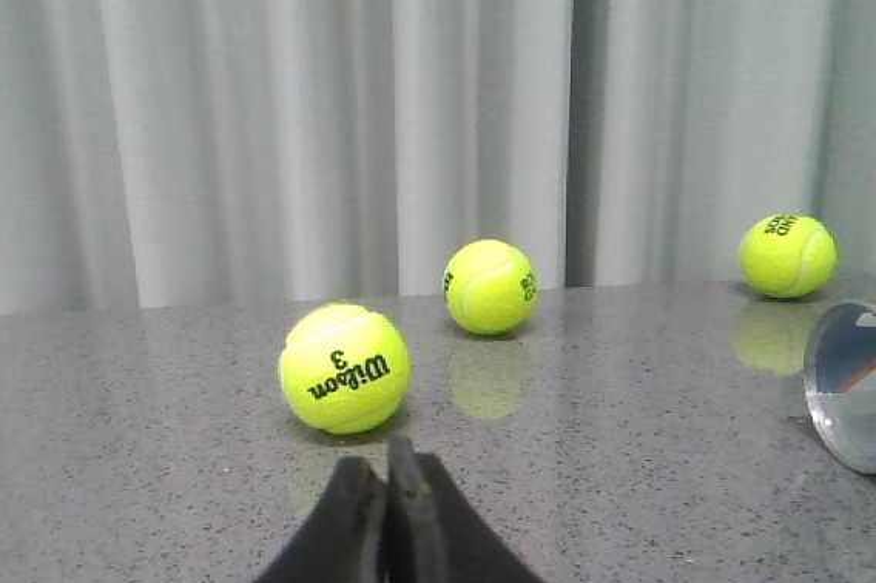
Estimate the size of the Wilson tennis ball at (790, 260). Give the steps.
Physical size ≈ 6.5 cm
Edges: (769, 218), (807, 294)
Apparent size = sqrt((807 - 769)^2 + (294 - 218)^2) = 85 px
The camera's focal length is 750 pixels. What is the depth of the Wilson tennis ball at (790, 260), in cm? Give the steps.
Depth = focal length * physical size / apparent size = 750 * 6.5 / 85 = 57.4 cm
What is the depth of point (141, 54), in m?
0.61
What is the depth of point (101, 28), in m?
0.60
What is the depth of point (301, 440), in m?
0.39
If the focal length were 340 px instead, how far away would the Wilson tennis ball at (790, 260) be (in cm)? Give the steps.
Depth = focal length * physical size / apparent size = 340 * 6.5 / 85 = 26.0 cm
